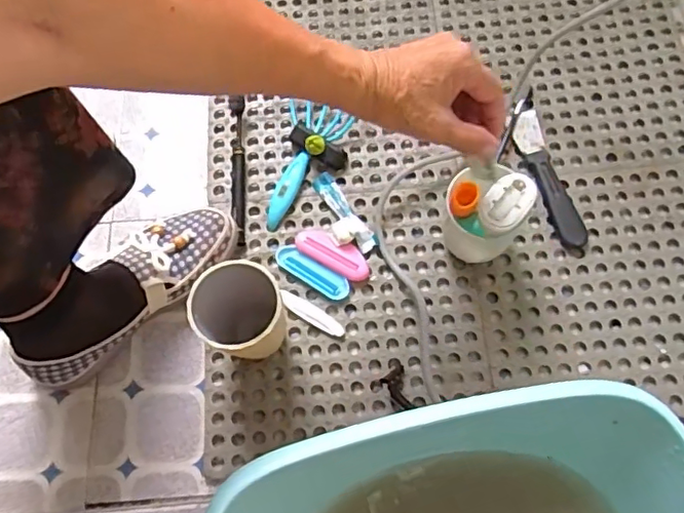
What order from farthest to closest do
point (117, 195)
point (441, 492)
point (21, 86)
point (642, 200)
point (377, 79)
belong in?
point (642, 200)
point (117, 195)
point (441, 492)
point (377, 79)
point (21, 86)

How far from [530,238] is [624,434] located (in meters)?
0.282

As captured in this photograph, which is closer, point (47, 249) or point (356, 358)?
point (47, 249)

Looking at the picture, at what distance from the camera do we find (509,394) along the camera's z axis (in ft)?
1.247

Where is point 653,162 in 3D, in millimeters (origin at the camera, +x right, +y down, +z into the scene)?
(351, -106, 662)

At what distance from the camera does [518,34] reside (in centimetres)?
73.3

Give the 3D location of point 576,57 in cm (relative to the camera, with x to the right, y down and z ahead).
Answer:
(28.6, -24.2, 71.6)

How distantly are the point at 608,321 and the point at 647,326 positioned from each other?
39 millimetres

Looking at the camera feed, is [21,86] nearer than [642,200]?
Yes

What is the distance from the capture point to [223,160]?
687 millimetres

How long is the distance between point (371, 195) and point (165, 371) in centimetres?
29.1

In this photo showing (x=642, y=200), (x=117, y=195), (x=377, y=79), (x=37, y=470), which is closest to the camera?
(x=377, y=79)

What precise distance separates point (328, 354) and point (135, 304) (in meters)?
0.198

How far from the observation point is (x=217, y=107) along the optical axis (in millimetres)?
708

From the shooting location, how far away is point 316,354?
23.78 inches

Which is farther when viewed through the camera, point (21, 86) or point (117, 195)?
point (117, 195)

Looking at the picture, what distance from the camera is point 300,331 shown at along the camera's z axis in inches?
24.15

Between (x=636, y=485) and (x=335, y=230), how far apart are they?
1.183 feet

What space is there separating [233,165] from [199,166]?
0.054 meters

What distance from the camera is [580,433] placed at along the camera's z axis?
410mm

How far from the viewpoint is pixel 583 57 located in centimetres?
71.7

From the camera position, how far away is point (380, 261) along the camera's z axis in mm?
636

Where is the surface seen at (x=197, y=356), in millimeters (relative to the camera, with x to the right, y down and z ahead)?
(-149, 104, 608)
